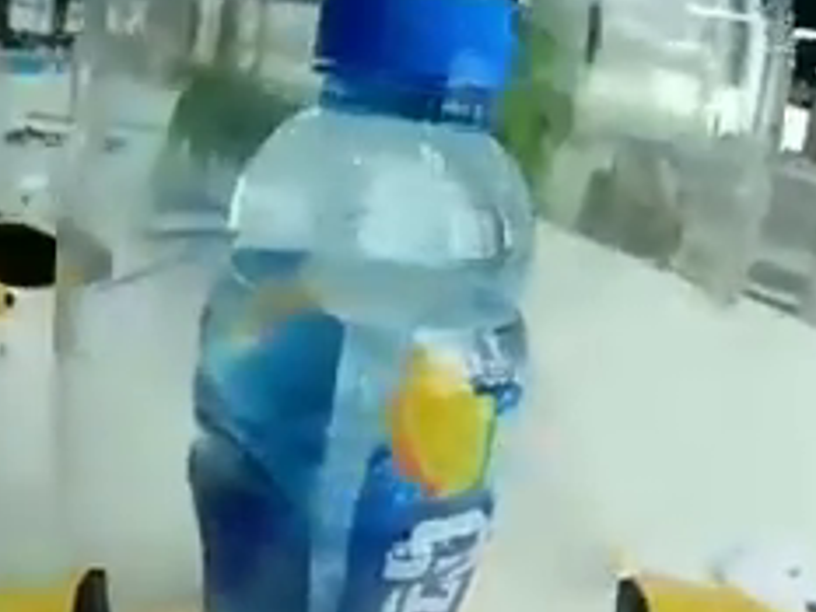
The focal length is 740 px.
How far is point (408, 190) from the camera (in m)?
0.130
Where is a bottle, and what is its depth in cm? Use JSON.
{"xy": [362, 316], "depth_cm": 12.9}
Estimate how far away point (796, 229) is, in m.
2.421
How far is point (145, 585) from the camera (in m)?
0.264
